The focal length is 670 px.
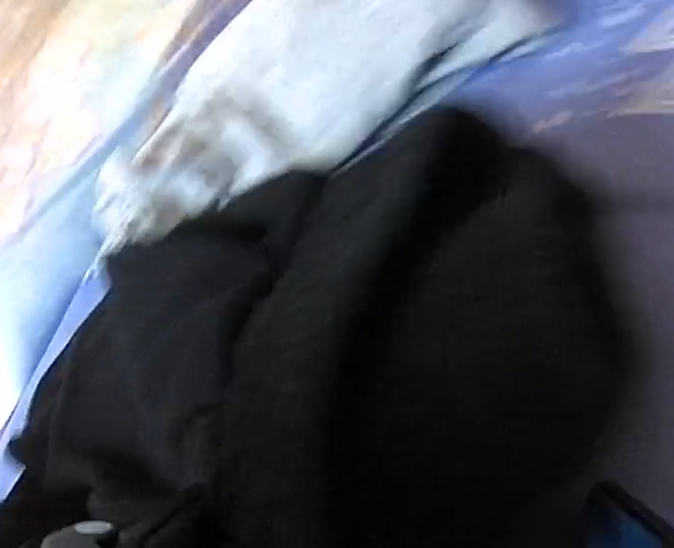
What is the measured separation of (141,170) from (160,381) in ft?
0.856

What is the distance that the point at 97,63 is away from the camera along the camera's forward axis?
0.528 m

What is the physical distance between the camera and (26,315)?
0.470 meters

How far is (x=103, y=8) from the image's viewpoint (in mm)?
543

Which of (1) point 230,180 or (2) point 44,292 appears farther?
(2) point 44,292

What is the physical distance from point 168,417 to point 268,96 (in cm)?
24.1

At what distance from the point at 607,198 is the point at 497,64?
11.3 cm

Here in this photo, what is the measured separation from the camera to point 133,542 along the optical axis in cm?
9.6

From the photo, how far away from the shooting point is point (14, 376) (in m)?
0.458

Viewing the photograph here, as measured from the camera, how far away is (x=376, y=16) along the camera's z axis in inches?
11.60

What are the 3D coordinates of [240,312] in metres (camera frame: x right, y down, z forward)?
(-0.021, 0.008, 0.150)

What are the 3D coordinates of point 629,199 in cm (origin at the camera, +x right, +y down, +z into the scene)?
(8.6, -2.4, 19.2)

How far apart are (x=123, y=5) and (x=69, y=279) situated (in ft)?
0.801

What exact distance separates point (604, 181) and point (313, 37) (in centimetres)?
18.3

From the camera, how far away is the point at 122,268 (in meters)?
0.180

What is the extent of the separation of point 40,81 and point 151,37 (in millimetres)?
101

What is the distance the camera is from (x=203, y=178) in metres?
0.365

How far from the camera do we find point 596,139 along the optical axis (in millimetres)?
217

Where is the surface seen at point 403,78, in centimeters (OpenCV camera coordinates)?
(2.9, -8.9, 30.1)
